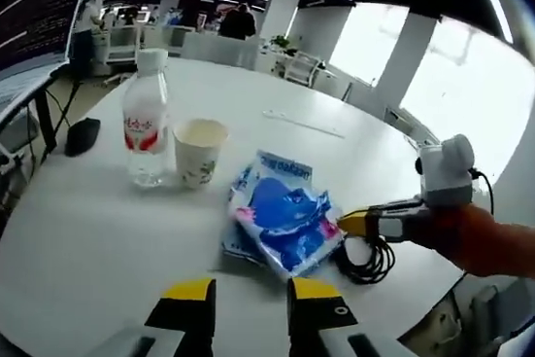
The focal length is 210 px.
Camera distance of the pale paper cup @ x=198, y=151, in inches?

Maybe 8.7 in.

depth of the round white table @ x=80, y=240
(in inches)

6.6 in, roughly.

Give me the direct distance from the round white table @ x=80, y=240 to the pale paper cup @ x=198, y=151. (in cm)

About 17.8 cm apart.

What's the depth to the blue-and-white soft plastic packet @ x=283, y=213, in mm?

The camera is 256 mm from the blue-and-white soft plastic packet @ x=283, y=213.

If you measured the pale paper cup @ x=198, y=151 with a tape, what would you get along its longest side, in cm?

I make the pale paper cup @ x=198, y=151 about 9.0 cm.

